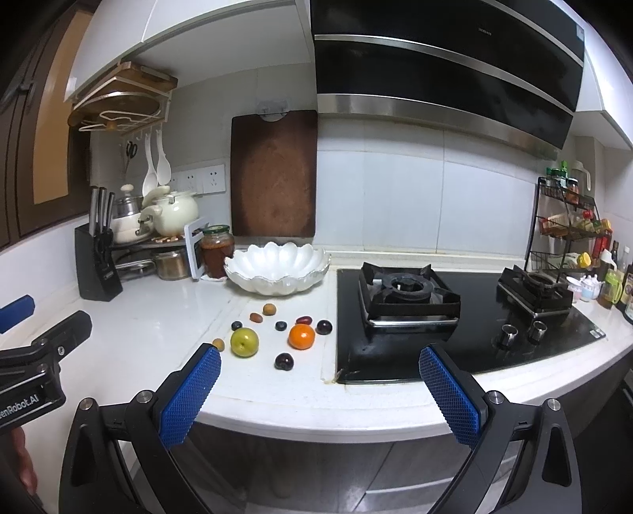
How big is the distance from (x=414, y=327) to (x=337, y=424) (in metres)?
0.26

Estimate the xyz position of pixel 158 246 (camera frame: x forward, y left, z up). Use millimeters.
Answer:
(594, 466, 75)

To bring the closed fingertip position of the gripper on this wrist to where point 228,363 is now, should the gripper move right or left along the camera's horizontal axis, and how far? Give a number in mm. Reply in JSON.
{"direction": "left", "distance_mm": 151}

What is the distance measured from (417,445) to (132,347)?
53.8 centimetres

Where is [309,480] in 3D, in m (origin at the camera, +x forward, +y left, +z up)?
(0.340, 0.019, -0.398)

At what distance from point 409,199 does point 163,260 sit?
776 mm

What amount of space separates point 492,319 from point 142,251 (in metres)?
1.17

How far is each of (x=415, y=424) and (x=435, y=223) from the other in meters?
0.64

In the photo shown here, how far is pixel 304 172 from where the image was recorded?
0.67 meters

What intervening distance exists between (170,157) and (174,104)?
20.4cm

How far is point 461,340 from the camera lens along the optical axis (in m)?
0.40

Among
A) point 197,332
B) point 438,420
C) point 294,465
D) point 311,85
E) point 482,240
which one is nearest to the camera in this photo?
point 438,420

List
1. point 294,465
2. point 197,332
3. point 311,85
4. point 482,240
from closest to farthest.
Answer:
point 294,465 → point 197,332 → point 311,85 → point 482,240

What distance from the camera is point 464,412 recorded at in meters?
0.06

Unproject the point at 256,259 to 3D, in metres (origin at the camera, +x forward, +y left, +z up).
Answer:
(0.723, 0.190, 0.038)

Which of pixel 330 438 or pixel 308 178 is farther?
pixel 308 178

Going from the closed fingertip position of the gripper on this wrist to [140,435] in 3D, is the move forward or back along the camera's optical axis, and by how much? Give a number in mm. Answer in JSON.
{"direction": "back", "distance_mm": 86}

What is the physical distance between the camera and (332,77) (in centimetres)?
46.6

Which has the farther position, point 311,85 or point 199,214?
point 199,214

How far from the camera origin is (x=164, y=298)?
55.4 centimetres

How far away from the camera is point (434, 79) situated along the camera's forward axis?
0.44 metres

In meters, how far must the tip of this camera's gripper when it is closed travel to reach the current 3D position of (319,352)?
0.29

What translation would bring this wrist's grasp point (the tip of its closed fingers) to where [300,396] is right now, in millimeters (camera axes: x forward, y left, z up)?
(178, 28, -136)

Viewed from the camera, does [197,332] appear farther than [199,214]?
No

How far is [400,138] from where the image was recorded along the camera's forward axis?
629 millimetres

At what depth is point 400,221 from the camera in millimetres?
729

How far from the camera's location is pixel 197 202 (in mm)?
747
